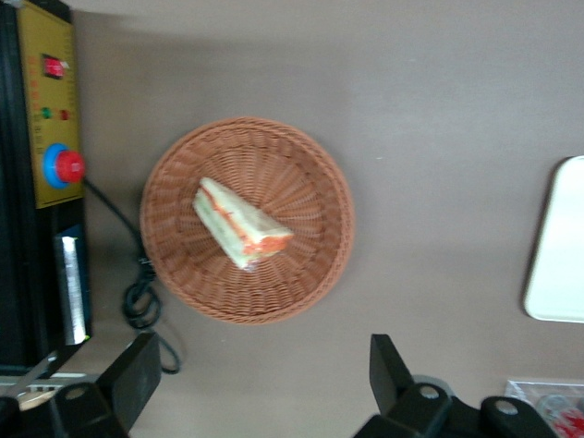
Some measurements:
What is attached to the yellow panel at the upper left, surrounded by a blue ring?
A red button
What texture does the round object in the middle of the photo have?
It has a woven wicker texture.
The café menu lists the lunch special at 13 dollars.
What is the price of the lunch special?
13 dollars
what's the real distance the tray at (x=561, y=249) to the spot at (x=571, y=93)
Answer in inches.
9.2 inches.
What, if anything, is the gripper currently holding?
Nothing
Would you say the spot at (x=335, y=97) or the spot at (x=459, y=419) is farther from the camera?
The spot at (x=335, y=97).
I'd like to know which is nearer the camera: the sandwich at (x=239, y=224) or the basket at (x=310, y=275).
The sandwich.
